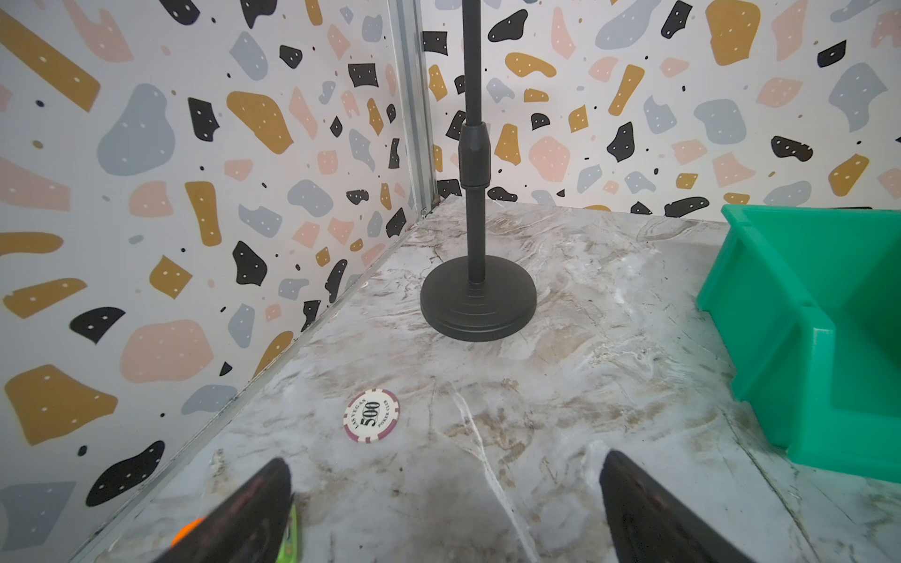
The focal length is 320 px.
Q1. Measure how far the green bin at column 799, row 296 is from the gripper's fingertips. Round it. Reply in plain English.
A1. Something like 23 centimeters.

